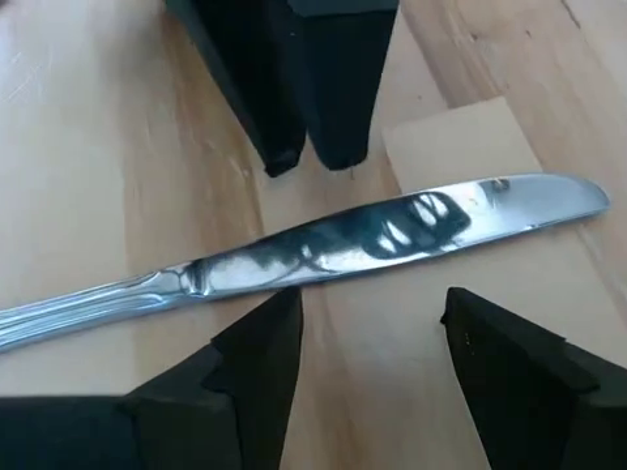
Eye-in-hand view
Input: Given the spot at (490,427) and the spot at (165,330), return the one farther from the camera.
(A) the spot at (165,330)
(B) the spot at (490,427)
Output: A
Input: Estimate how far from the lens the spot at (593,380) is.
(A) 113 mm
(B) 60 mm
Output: B
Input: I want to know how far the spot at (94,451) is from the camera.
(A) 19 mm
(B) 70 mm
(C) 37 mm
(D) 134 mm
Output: C
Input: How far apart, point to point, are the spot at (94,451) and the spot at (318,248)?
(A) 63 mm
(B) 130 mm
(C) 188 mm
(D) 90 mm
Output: D
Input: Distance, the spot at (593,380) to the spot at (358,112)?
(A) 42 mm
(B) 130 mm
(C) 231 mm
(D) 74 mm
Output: D
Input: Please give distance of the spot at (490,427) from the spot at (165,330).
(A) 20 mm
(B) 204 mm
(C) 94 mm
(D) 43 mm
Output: C
